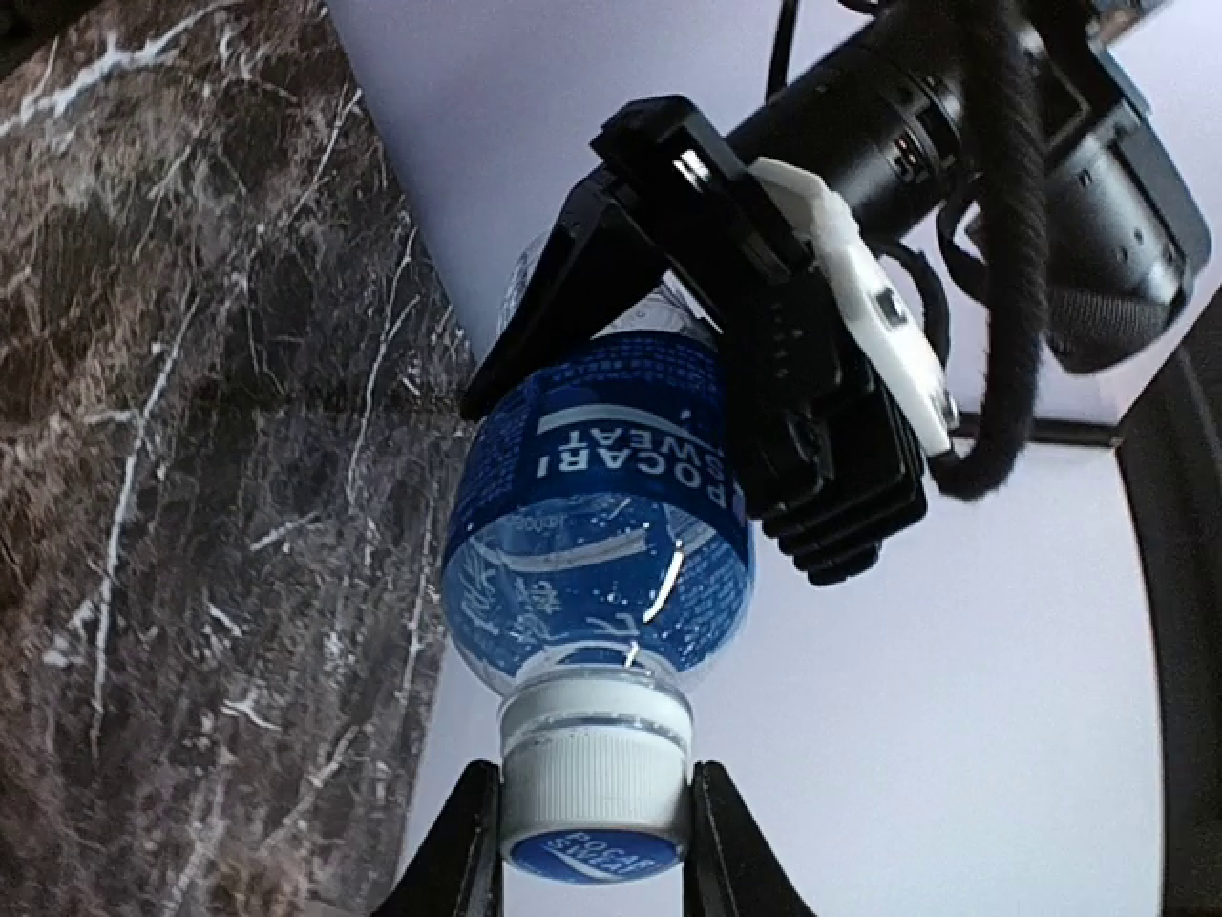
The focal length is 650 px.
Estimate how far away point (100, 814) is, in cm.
25.5
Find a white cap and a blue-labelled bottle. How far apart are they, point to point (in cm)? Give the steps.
White cap: at (596, 746), depth ≈ 8.6 cm
Blue-labelled bottle: at (596, 583), depth ≈ 10.9 cm
Gap across the image ≈ 2.0 cm
Depth gap = 10.9 − 8.6 = 2.3 cm
Straight-line distance = √(gap across the image² + depth gap²) = √(2.0² + 2.3²) = 3.0 cm
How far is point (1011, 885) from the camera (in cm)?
52.8
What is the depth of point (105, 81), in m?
0.237
